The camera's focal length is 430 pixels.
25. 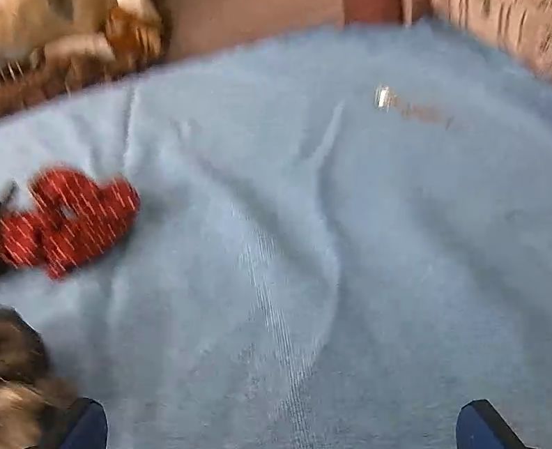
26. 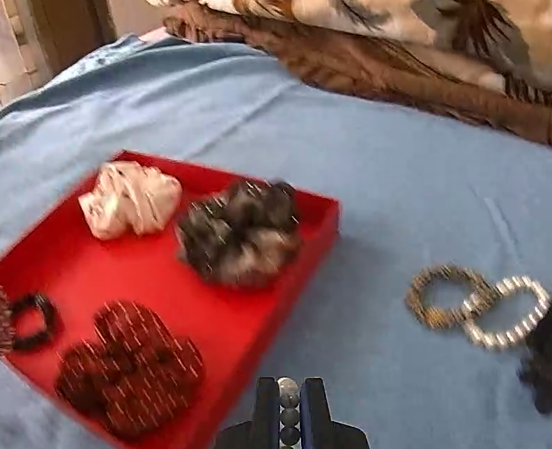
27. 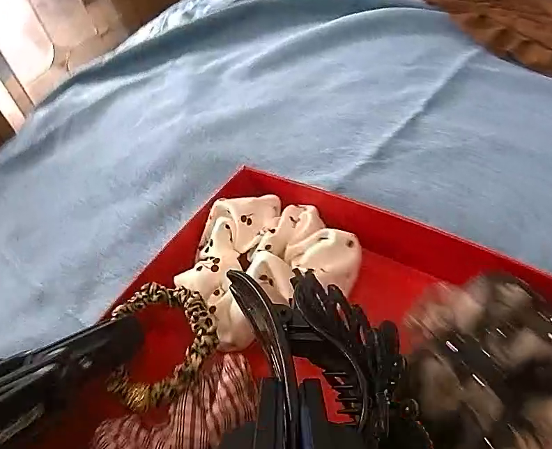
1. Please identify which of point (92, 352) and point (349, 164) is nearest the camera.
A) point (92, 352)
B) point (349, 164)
A) point (92, 352)
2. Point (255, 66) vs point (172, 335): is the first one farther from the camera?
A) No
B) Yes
B) Yes
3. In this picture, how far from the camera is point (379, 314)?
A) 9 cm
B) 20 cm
B) 20 cm
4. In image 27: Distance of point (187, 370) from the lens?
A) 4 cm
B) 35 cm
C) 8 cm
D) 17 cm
D) 17 cm
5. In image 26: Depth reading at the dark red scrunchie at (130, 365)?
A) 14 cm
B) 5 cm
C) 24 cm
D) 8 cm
C) 24 cm
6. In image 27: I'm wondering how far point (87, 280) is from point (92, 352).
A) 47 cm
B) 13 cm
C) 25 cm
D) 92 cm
B) 13 cm
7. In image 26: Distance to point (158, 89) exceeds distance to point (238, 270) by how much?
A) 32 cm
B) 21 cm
A) 32 cm
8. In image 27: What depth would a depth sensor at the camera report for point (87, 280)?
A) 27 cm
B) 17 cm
A) 27 cm
